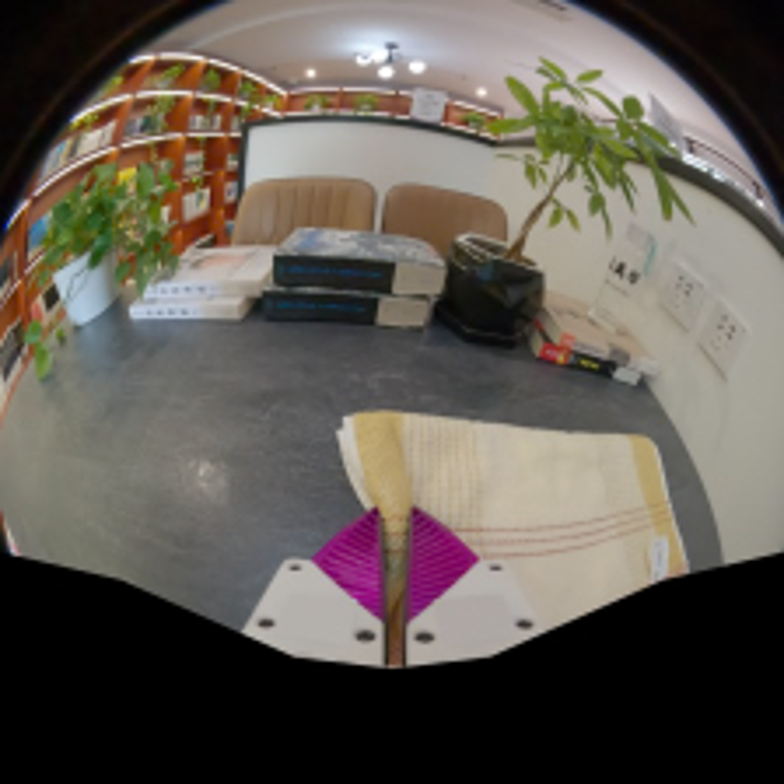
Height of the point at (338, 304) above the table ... 24 mm
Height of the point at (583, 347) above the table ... 38 mm
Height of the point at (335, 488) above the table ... 0 mm
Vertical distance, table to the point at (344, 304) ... 25 mm
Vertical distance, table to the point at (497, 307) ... 55 mm
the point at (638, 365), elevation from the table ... 35 mm
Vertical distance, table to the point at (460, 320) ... 22 mm
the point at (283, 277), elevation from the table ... 55 mm
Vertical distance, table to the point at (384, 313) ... 17 mm
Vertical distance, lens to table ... 197 mm
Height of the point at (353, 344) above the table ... 0 mm
